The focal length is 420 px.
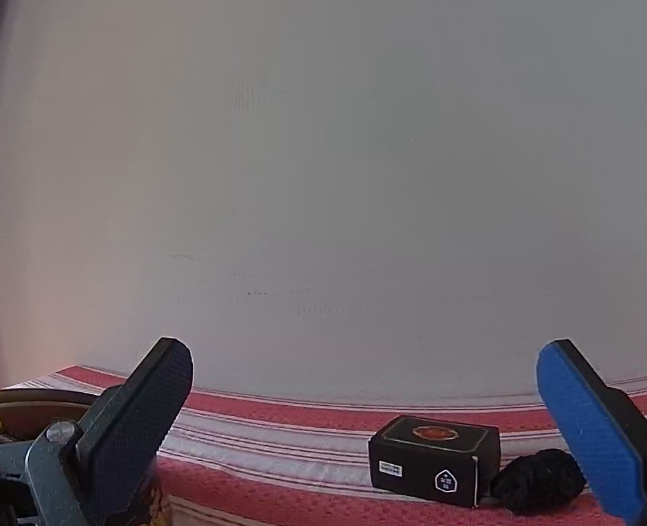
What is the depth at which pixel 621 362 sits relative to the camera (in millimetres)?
400

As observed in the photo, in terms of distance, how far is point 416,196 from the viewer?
0.46 meters

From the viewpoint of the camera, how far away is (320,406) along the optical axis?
0.48 meters

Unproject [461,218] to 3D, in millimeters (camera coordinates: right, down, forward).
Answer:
(151, -47, 444)

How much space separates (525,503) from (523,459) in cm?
3.5

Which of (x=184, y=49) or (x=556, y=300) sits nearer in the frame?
(x=556, y=300)

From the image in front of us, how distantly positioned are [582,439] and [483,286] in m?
0.39

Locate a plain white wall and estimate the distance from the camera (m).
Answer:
(393, 56), 0.449 m

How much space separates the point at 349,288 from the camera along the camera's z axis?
0.49 m

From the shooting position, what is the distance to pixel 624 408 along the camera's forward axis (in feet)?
0.22

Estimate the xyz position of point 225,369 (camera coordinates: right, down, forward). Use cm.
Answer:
(-13.2, 14.4, 54.3)

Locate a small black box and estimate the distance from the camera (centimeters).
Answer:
[434, 461], 26.4 centimeters

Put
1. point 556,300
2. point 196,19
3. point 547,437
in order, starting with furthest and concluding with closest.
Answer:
1. point 196,19
2. point 556,300
3. point 547,437

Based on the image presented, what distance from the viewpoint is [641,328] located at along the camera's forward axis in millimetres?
391

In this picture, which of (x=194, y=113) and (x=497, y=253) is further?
(x=194, y=113)

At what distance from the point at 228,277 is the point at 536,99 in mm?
433

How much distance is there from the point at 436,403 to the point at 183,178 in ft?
1.41

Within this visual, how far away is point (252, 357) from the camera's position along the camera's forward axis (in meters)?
0.53

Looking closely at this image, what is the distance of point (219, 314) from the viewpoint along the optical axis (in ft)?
1.77
